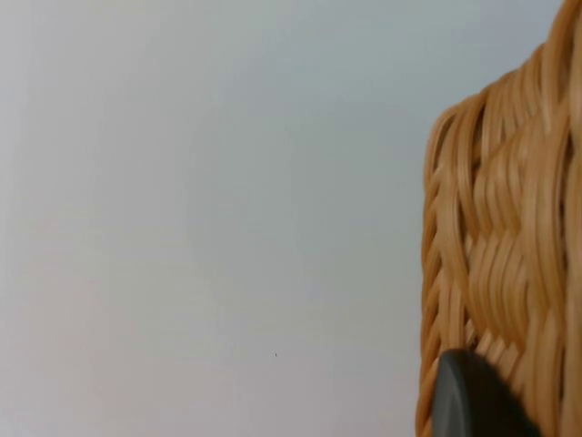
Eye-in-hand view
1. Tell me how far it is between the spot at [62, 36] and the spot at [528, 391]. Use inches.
roughly 9.3in
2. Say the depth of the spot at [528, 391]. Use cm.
9.5cm from the camera.
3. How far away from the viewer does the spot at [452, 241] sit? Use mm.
Somewhere near 124mm.
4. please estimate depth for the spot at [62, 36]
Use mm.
Close to 247mm.
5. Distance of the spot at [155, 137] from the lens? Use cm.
It's 25.3cm away.
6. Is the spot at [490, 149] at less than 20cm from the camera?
Yes.
